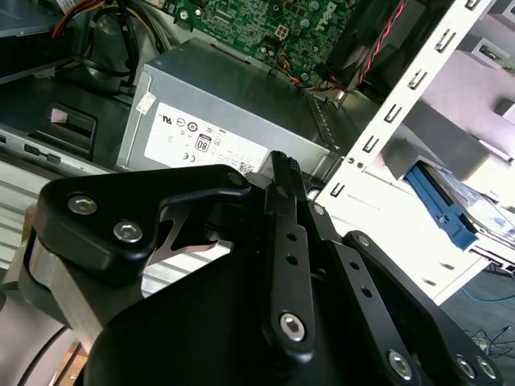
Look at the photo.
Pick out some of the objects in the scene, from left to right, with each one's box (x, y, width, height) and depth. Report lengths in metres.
gray metal power supply: [117, 39, 227, 141], 0.203 m
green motherboard: [172, 0, 185, 85], 0.302 m

